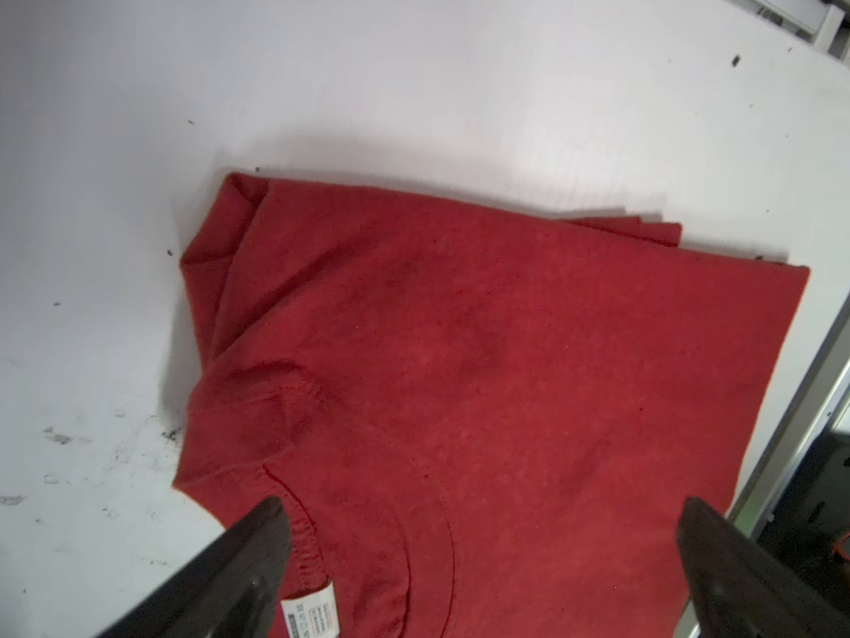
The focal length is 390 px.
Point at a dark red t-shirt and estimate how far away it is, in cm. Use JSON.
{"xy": [482, 384], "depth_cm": 15.2}
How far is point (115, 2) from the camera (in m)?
0.101
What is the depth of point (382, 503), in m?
0.158
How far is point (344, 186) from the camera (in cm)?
12.0
